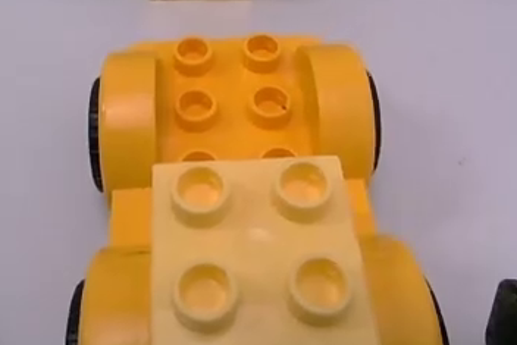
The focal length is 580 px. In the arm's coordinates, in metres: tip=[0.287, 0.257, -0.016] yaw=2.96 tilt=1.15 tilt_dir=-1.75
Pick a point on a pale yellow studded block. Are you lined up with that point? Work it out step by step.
Pale yellow studded block: at (248, 240)
Spot straight below the gripper: (210, 317)
Error right in the picture ~ 0.006 m
Error up in the picture ~ 0.007 m
Picture right, in the arm's axes = (cos(yaw), sin(yaw)) = (cos(2.96), sin(2.96)) = (-0.984, 0.181)
Picture up, in the arm's axes = (-sin(yaw), cos(yaw)) = (-0.181, -0.984)
Move = error right * picture right + error up * picture up = 0.006 * (-0.984, 0.181) + 0.007 * (-0.181, -0.984) = (-0.007, -0.006) m
New position = tip + move = (0.287, 0.257) + (-0.007, -0.006) = (0.280, 0.251) m
Distance to move = sqrt((-0.007)**2 + (-0.006)**2) = 0.009 m
Lined up (within 0.02 m)? 0.009 < 0.02, so yes
